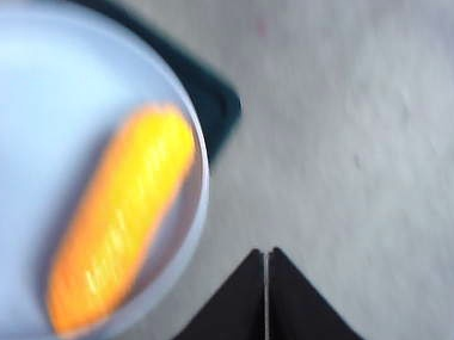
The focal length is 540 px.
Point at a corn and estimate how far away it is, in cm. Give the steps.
Location: (121, 216)
Edge pixels: (59, 337), (175, 106)
Size in the image = sqrt((175 - 59)**2 + (337 - 106)**2) = 258 px
Actual size ~ 14.6 cm
Distance from the camera = focal length * actual size / size in the image = 540 * 14.6 / 258 = 30.6 cm
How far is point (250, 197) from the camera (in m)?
0.393
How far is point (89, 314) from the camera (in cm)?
29.1
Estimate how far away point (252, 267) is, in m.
0.109
